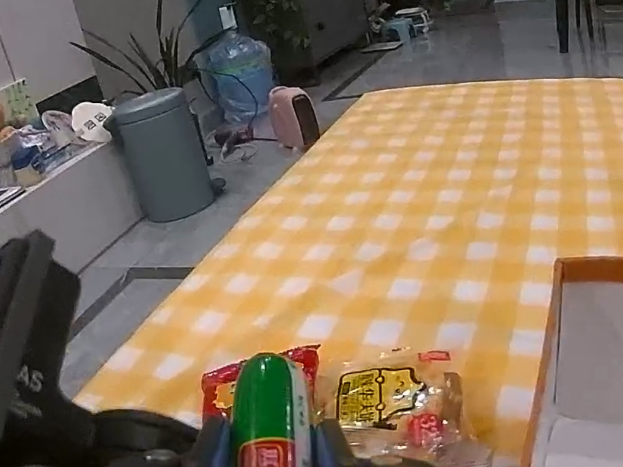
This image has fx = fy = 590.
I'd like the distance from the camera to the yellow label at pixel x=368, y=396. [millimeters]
337
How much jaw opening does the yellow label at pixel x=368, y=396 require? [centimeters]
4.8
